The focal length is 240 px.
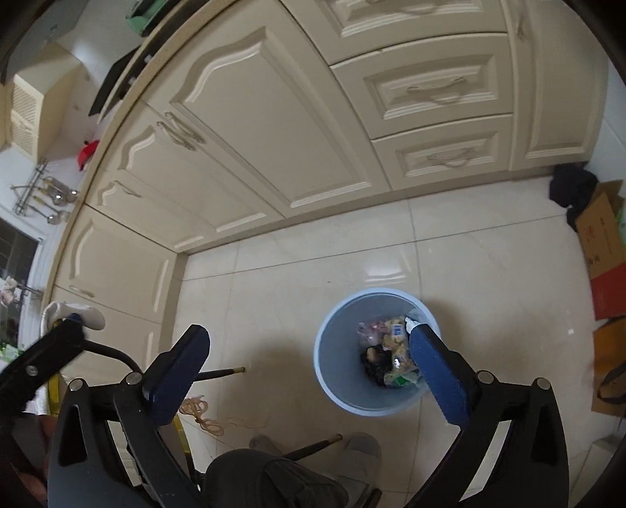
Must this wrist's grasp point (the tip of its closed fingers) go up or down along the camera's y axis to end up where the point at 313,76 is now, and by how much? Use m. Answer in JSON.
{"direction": "up", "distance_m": 0.400}

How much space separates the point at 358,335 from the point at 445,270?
319 millimetres

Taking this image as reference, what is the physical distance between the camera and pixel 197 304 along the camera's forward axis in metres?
1.133

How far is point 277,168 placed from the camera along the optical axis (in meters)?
0.663

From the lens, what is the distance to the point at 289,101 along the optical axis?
17.83 inches

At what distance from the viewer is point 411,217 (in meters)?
0.738

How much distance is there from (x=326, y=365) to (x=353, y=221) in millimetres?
534

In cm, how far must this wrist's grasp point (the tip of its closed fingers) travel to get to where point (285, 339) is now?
73.4

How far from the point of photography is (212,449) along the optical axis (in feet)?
2.477

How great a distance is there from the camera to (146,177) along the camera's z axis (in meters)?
0.678

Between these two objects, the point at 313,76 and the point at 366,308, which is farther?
the point at 366,308

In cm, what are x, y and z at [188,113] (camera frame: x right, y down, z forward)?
(-29.1, -35.0, 46.3)

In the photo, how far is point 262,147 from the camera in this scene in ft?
1.922

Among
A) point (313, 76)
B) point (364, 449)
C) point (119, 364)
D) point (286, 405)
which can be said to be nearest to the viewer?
point (313, 76)

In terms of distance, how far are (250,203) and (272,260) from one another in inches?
10.31

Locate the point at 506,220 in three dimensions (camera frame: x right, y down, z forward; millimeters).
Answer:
(624, -112, 559)

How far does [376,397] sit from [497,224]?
61.6 cm

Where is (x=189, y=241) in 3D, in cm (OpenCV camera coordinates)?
(-59.8, -7.2, 112.7)

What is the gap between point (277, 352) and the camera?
2.646 feet

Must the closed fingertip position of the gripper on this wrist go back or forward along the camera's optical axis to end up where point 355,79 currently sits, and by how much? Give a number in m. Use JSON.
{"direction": "forward", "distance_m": 0.257}

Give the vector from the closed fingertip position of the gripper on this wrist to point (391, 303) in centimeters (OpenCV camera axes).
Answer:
(18.6, 6.9, 37.4)

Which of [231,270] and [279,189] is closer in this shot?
[279,189]

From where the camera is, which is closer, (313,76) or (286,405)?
(313,76)

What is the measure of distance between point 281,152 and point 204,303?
2.753 ft

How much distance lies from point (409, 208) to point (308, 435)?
2.710 ft

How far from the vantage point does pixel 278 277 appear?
0.929 m

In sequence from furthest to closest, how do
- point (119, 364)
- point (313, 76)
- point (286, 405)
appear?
point (119, 364) → point (286, 405) → point (313, 76)
